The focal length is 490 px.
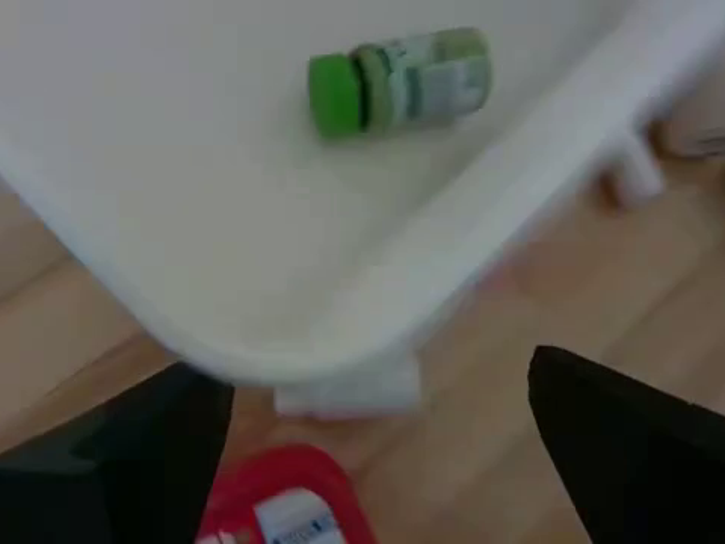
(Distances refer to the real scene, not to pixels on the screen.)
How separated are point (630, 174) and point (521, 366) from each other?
0.146 m

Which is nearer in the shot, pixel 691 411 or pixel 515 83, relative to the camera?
pixel 691 411

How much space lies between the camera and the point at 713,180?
0.361 metres

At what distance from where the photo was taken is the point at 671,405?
0.077 meters

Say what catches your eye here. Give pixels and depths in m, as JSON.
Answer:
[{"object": "white roll", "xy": [349, 396], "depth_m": 0.254}]

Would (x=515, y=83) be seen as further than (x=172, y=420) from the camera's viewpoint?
Yes

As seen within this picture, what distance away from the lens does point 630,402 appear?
7.7 cm

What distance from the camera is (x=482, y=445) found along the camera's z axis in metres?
0.289

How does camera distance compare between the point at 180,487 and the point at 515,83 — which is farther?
the point at 515,83

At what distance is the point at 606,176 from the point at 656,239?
5.5 cm

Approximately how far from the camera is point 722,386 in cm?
32.9

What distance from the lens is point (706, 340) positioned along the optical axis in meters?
0.333

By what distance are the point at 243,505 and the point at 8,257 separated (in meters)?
0.188

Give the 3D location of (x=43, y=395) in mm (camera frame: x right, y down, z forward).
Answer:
(-167, 64, 245)

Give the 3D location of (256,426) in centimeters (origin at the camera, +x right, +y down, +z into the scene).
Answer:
(-5.9, 8.5, 26.4)

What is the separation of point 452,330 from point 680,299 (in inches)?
6.44

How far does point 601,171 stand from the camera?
342 millimetres

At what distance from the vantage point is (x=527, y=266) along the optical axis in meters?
0.317
